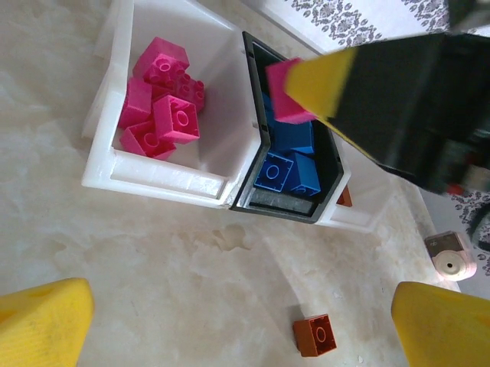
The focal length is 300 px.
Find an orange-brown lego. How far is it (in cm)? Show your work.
Pixel: (314, 334)
Opposite edges: (296, 341), (332, 332)
Size in pixels = sqrt((332 - 296)**2 + (341 - 332)**2) = 37 px
Real size ~ 3.7 cm
Depth = focal length * real size / size in pixels = 300 * 3.7 / 37 = 30.0 cm
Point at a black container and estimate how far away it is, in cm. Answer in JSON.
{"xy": [256, 200], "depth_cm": 28.2}
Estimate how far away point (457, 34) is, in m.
0.126
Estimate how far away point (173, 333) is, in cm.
22.0
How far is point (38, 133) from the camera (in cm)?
21.7
